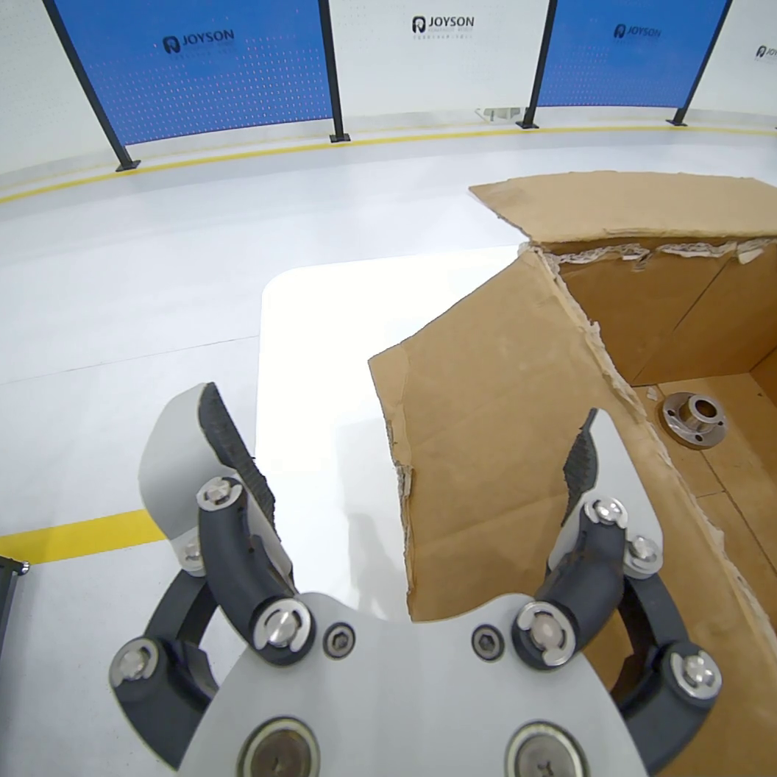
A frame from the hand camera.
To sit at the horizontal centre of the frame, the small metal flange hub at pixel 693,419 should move left.
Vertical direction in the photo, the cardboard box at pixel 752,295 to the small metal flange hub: down.
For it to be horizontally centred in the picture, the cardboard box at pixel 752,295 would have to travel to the left.
